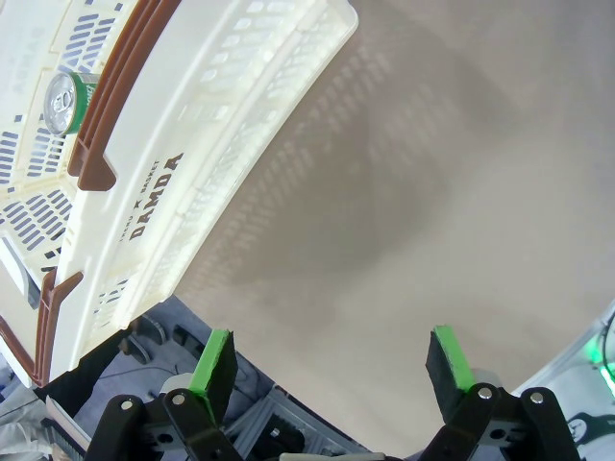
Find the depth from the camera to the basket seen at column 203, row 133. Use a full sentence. From the lens, the basket seen at column 203, row 133 is about 0.207m away.
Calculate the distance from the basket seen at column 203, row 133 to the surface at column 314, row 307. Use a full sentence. Measured point to point, the basket seen at column 203, row 133 and the surface at column 314, row 307 are 0.208m apart.
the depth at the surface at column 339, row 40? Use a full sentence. The range from the camera to the surface at column 339, row 40 is 0.252m.
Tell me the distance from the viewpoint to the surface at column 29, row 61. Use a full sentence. Relative to the camera, the surface at column 29, row 61 sits at a depth of 0.236m.
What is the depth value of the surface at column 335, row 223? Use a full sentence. The distance between the lens and the surface at column 335, row 223 is 0.314m.
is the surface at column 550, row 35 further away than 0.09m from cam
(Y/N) Y
